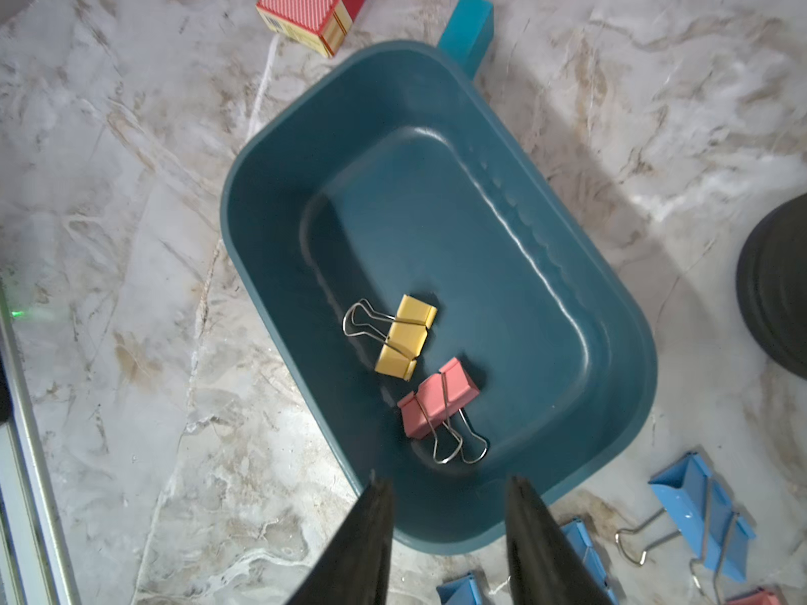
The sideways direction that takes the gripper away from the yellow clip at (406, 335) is right.
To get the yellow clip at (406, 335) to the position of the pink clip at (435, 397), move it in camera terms 0.02 metres right, 0.04 metres down and 0.01 metres back.
